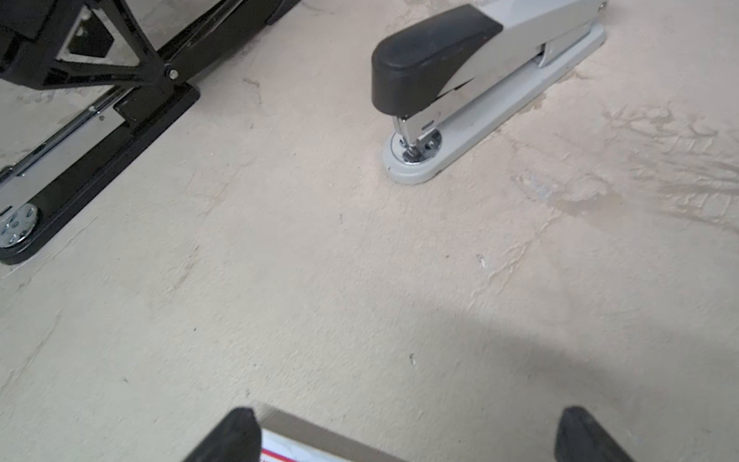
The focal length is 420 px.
So which is further, the point at (684, 178) or the point at (381, 124)?
A: the point at (684, 178) B: the point at (381, 124)
B: the point at (381, 124)
Please tell me the depth of the point at (332, 114) as seen from the camera.
A: 26.8 centimeters B: 14.2 centimeters
A: 26.8 centimeters
What distance is the point at (507, 321) from the camera at?
A: 39.9 centimeters B: 8.5 centimeters C: 86.3 centimeters D: 18.4 centimeters
D: 18.4 centimeters
